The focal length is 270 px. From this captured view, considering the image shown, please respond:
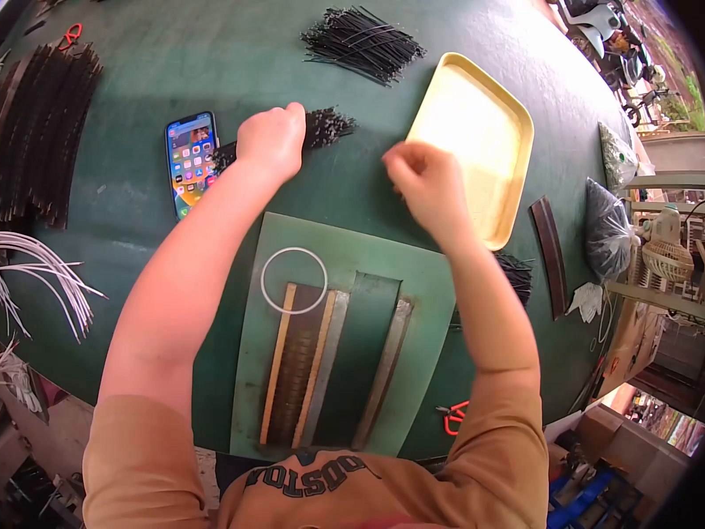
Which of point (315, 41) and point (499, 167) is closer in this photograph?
point (315, 41)

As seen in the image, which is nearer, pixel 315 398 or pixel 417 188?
pixel 417 188

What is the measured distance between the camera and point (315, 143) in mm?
298

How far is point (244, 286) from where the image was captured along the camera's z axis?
0.323 m

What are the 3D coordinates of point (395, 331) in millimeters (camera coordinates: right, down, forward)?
(63, 95, 378)

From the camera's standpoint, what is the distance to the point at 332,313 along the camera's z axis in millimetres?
351

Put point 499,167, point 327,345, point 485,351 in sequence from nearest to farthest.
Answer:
point 485,351, point 327,345, point 499,167

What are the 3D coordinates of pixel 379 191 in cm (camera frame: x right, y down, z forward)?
(3.7, -9.9, 36.0)

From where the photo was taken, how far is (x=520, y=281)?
42.2 cm

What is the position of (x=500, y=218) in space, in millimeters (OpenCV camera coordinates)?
(253, -75, 406)

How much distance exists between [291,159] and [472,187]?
283mm

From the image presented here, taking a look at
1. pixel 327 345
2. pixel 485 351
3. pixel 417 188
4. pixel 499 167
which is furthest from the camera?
pixel 499 167

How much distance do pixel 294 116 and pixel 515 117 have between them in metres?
0.422

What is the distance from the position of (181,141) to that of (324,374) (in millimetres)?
375

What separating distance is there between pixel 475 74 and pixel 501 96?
0.067m

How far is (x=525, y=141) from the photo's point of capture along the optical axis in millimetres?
396

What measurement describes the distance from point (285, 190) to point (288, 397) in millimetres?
286

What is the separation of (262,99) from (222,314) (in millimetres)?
296

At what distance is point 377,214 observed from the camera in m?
0.360

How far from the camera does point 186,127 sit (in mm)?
273

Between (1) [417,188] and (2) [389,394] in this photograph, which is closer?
(1) [417,188]

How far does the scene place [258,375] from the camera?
33.6 centimetres

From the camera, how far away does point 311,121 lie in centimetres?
28.1
